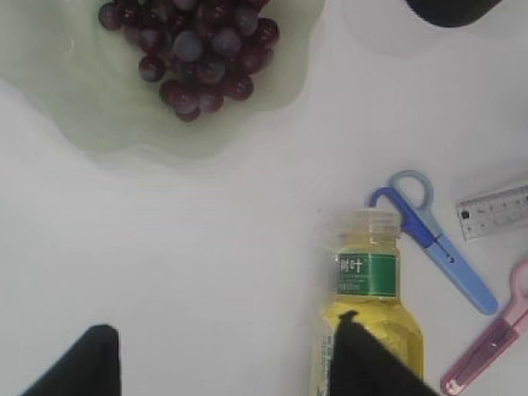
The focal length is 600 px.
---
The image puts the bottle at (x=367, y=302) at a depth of 397 millimeters.
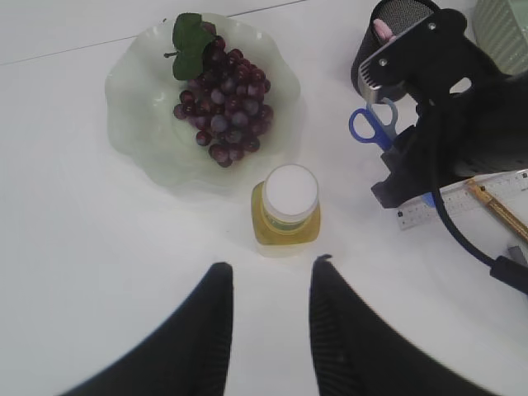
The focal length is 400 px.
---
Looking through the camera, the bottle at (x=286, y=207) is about 278 millimeters away.
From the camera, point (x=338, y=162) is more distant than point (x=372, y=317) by 414 millimeters.
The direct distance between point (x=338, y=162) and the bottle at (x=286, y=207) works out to 240 millimeters.
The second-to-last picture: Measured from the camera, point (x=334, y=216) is 451 millimeters away.
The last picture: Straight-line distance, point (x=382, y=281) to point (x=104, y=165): 363 millimeters.
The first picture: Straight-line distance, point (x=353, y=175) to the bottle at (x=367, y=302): 104 millimeters.
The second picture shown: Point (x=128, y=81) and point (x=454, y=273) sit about 439 millimeters from each other.
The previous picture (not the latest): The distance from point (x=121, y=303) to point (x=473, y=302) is 258 millimeters.
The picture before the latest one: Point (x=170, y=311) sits 423 millimeters from the camera.
